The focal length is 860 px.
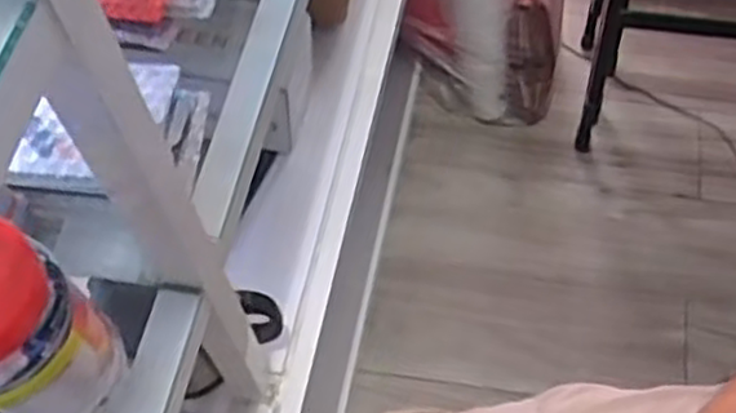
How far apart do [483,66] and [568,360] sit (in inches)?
15.40

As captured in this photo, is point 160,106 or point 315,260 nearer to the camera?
point 160,106

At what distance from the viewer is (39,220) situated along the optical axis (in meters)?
0.53

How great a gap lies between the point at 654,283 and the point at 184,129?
2.352 ft

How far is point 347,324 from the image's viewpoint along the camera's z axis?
3.462 ft

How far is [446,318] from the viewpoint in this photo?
3.504 ft

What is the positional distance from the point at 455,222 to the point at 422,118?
0.18 meters

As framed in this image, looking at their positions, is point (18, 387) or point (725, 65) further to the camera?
point (725, 65)

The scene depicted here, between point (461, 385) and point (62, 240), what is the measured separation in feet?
2.01

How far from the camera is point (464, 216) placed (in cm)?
113.4

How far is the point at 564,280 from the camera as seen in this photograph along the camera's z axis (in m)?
1.08

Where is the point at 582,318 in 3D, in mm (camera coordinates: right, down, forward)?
(270, 140, 1057)

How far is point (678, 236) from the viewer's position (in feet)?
3.58

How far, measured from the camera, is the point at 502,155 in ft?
3.88

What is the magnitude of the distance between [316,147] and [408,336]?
31.8cm

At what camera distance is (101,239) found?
0.53m

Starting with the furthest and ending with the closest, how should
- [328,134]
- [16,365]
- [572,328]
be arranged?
[572,328]
[328,134]
[16,365]

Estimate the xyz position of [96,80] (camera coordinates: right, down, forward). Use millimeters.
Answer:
(-103, -48, 346)

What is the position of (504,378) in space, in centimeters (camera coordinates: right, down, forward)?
(16.7, 21.0, 103.9)

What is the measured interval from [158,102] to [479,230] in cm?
65.4

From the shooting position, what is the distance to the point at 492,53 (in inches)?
42.46

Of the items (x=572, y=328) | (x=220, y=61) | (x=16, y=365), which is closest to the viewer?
(x=16, y=365)

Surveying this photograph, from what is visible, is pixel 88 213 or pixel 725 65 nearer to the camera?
pixel 88 213
